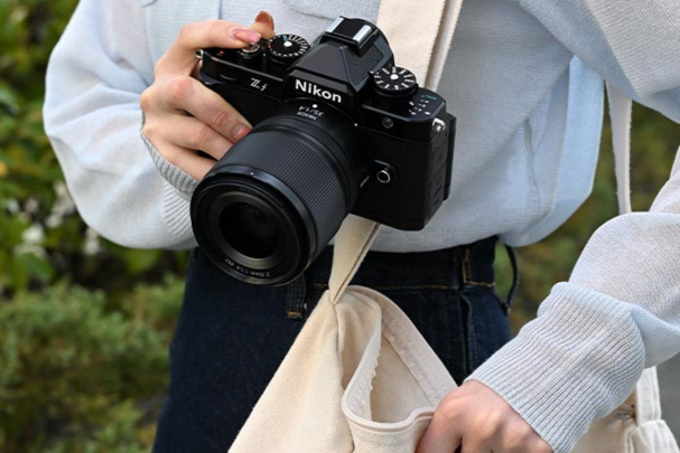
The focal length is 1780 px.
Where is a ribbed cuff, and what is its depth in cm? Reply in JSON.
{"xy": [169, 168], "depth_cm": 101.8}
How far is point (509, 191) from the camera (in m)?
1.063
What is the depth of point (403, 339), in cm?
100.8
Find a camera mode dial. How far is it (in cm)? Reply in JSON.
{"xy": [286, 48], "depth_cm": 96.1}
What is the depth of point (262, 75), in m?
0.971
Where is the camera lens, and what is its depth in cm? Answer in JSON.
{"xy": [281, 194], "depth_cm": 89.8}
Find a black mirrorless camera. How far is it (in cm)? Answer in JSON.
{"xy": [317, 149], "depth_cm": 92.4}
